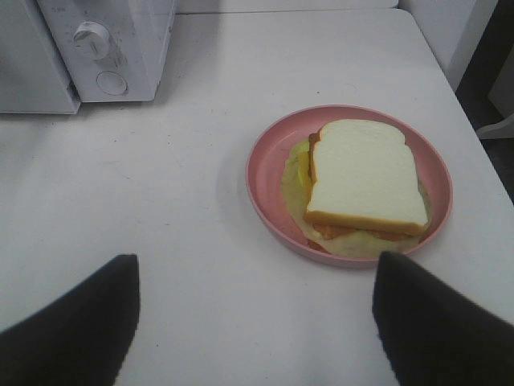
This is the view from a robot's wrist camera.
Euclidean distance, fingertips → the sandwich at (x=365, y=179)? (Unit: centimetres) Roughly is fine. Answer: 28cm.
